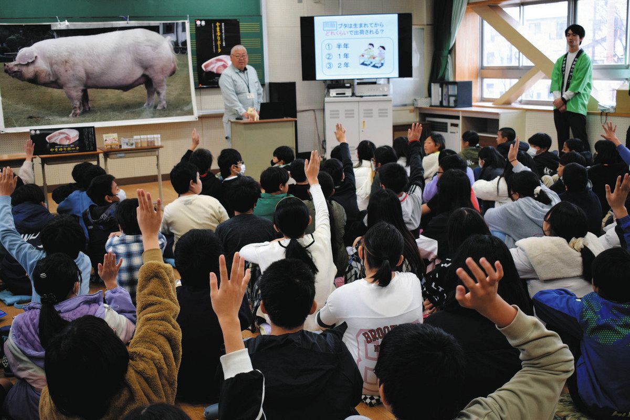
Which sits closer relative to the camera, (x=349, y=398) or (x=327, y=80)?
(x=349, y=398)

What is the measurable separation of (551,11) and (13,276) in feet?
23.8

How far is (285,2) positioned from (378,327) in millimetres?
7059

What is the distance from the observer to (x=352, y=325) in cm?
214

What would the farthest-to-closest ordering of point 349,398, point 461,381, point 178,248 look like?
point 178,248, point 349,398, point 461,381

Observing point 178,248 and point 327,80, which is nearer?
point 178,248

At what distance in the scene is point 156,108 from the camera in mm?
7738

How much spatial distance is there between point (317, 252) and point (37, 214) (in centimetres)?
221

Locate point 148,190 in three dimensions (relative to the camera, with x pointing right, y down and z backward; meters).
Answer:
(-2.07, -0.25, -7.37)

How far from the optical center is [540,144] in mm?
5062

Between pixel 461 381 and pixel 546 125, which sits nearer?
pixel 461 381

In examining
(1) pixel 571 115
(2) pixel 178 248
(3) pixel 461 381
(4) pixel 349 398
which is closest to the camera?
(3) pixel 461 381

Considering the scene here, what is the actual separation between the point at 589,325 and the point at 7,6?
717cm

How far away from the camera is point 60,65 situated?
717 cm

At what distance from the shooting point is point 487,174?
4.44 m

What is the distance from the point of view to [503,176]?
3.95m

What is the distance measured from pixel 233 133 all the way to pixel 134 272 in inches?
164

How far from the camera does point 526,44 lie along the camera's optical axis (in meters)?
7.94

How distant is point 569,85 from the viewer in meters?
6.65

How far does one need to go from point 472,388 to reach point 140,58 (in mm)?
6902

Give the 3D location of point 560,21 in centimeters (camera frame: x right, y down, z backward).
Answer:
(326, -250, -783)

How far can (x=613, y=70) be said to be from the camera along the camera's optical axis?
719 cm

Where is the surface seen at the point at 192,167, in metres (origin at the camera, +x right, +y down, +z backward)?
(-0.80, -0.28, -3.84)
